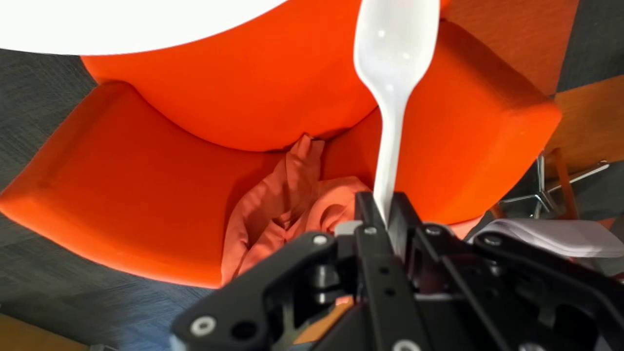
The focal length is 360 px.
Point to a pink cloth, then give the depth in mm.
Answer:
(292, 204), 924 mm

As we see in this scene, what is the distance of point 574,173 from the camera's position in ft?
6.873

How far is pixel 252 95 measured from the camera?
86.6 cm

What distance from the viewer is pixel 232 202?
905 mm

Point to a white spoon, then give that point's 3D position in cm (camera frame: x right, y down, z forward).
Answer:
(396,49), at (4.1, -6.3, 17.9)

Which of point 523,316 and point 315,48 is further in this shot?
point 315,48

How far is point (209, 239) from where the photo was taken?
834 mm

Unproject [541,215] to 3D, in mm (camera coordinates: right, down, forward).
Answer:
(1426, 251, 2256)

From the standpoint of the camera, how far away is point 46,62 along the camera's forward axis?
127.9 cm

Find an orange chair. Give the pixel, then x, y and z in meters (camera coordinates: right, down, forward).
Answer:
(146, 189), at (-0.360, 0.030, 0.763)

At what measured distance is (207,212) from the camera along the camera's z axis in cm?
85.5

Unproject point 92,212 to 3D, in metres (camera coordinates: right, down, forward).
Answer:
(-0.414, 0.069, 0.668)

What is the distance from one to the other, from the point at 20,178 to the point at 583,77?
1.943 metres

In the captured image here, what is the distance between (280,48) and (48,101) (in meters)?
1.150

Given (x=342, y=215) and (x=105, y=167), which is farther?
(x=342, y=215)

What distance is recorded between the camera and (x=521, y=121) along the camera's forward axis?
0.572m

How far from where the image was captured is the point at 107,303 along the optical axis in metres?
2.824

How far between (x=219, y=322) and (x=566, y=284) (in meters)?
0.094

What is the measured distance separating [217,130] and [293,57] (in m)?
0.296

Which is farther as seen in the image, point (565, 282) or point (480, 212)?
point (480, 212)
